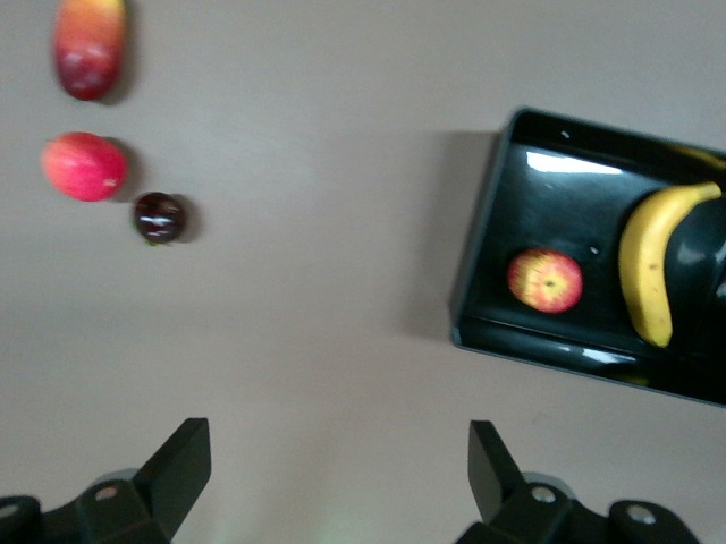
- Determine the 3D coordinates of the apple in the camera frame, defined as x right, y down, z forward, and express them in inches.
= (7.5, 0.2, 18.4)
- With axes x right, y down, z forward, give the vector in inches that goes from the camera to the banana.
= (12.3, -0.4, 19.0)
